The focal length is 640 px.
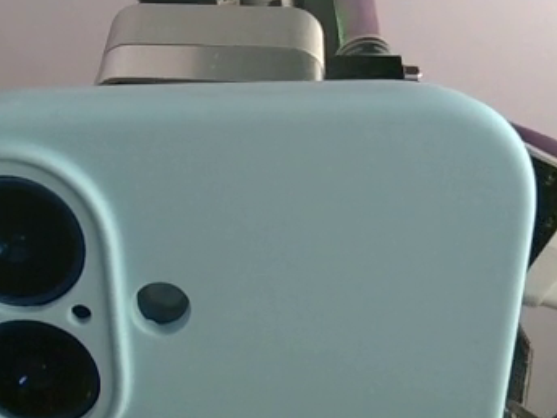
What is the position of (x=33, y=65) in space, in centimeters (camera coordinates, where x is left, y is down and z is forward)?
(24.6, -14.4, 61.5)

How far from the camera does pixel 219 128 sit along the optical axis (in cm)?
6.6

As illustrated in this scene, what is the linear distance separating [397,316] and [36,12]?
0.620m

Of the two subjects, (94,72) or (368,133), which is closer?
(368,133)

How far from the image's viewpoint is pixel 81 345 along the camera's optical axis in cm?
7.2

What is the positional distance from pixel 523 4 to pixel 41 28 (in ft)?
1.487

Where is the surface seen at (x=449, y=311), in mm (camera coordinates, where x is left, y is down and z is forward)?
(-20, 12, 76)

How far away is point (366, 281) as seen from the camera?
73mm

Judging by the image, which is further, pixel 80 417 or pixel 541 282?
pixel 541 282

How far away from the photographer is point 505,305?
0.076 meters

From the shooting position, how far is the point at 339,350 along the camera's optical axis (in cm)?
7.5

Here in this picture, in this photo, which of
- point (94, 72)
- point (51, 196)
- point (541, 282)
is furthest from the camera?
point (94, 72)

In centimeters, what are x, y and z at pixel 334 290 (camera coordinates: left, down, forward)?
(-0.6, 0.9, 7.3)

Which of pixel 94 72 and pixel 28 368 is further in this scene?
pixel 94 72

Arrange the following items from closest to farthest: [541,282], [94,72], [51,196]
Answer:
1. [51,196]
2. [541,282]
3. [94,72]

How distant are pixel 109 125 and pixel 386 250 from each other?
0.033m

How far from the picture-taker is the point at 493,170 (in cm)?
7.0

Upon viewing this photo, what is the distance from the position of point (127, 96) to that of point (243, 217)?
18mm

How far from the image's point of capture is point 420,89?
0.226 ft

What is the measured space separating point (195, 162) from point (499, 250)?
35 millimetres

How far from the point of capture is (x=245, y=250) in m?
0.070

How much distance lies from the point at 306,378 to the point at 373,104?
33 mm

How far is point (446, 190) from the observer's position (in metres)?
0.071
